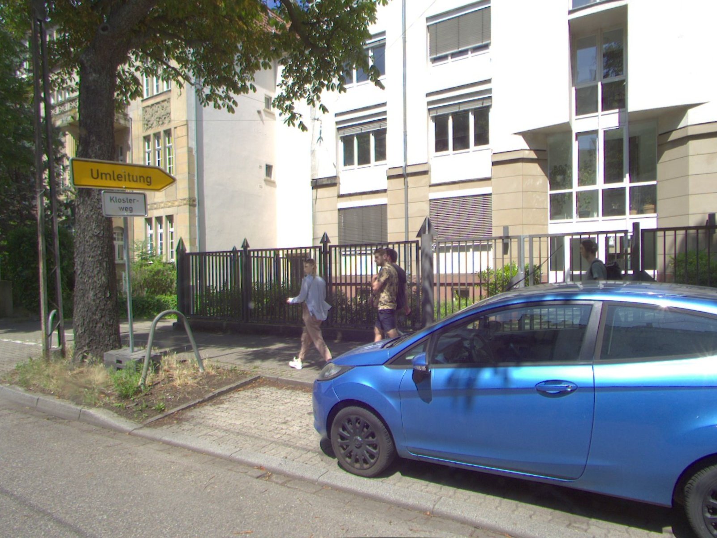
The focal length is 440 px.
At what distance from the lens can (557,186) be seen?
13.6 m

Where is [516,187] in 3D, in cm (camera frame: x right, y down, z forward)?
(485, -241, 1322)

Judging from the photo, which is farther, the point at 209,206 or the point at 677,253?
the point at 209,206

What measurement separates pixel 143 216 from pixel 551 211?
12.2m

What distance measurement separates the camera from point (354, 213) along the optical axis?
16.5m

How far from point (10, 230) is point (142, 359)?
15476mm

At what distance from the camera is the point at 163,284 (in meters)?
21.4

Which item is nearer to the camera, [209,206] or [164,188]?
[164,188]

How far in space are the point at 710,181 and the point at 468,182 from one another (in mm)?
6385

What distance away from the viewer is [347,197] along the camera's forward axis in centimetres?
1660

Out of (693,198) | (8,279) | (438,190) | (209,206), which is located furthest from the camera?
(209,206)

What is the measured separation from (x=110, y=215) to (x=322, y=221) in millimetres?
11231

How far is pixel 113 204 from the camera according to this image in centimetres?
623

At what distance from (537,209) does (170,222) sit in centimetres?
1753

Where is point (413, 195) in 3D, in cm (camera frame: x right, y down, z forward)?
(191, -242, 1509)

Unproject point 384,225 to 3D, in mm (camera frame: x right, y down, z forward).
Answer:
(942, -1493, 15771)

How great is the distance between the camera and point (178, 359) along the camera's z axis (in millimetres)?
7173

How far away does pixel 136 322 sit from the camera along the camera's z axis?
15071mm

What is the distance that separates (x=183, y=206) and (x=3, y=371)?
14.7 meters

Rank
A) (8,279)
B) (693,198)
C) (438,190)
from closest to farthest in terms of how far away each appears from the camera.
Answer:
1. (693,198)
2. (438,190)
3. (8,279)

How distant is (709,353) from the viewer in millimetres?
2435

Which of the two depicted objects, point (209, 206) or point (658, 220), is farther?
point (209, 206)

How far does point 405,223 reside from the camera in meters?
15.2
